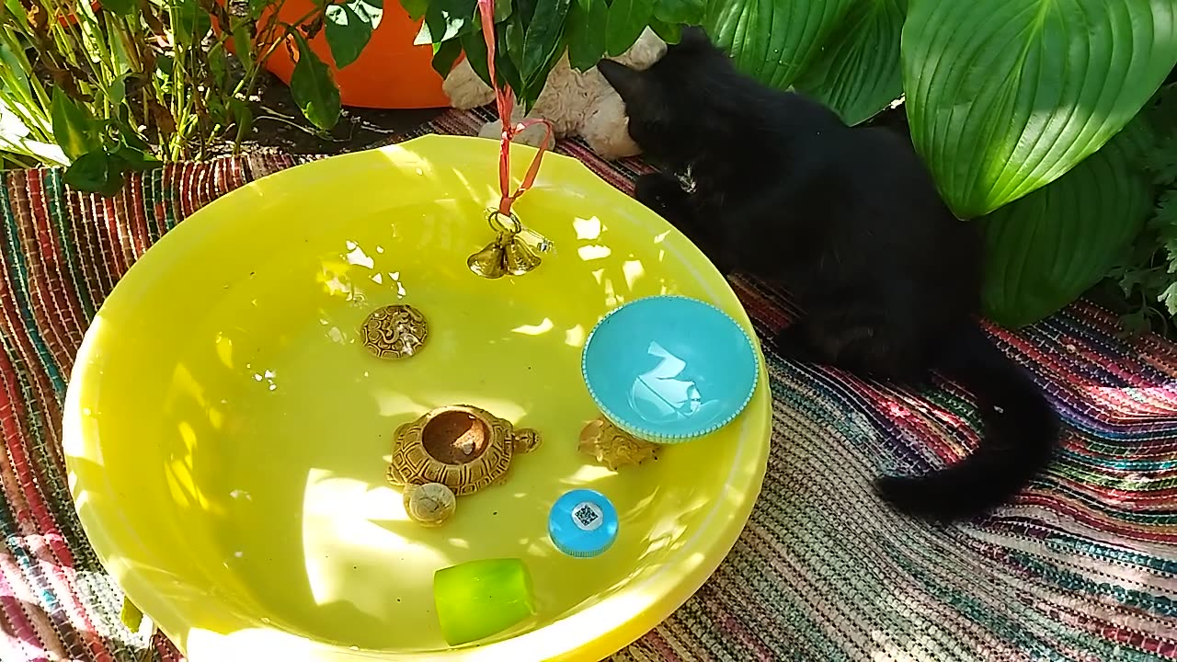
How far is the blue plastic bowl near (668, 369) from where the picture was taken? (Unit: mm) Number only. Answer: 886
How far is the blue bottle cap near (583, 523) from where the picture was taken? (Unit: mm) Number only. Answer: 862
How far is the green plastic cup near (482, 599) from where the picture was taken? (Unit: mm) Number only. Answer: 818
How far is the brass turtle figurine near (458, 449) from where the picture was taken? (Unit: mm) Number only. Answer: 909
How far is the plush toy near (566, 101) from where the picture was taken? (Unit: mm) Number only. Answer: 1130
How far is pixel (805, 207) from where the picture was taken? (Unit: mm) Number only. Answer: 968
